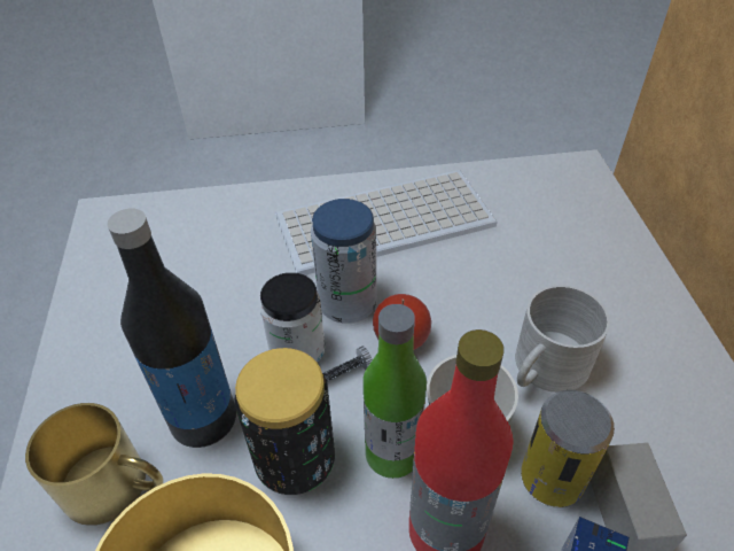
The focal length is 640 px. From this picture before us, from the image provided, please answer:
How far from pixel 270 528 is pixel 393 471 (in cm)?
13.7

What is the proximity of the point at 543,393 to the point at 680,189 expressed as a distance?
0.41 meters

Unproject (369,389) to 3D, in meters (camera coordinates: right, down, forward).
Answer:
(0.003, 0.104, 0.581)

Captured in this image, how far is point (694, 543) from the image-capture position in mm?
625

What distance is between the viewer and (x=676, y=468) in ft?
2.23

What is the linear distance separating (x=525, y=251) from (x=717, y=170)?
26.7 centimetres

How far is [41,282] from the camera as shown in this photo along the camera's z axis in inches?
70.81

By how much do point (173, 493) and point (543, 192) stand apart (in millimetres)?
690

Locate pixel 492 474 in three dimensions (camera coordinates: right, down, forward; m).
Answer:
(0.094, 0.150, 0.480)

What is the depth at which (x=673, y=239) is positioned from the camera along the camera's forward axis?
37.80 inches

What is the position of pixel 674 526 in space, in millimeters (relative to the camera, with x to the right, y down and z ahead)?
(275, 224, 570)

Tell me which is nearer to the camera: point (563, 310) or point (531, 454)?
point (531, 454)

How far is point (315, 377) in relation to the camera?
589 millimetres

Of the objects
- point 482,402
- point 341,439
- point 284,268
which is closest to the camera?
point 482,402

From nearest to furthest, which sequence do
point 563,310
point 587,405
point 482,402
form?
point 482,402
point 587,405
point 563,310

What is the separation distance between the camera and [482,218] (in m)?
0.93

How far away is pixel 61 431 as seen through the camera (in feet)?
2.13

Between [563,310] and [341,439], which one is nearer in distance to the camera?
[341,439]

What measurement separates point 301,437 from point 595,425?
26.8 centimetres

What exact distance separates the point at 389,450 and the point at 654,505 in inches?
9.76

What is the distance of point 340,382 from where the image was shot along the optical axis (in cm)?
75.9

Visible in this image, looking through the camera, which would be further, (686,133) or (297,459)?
(686,133)

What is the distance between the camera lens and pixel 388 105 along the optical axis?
2.40m
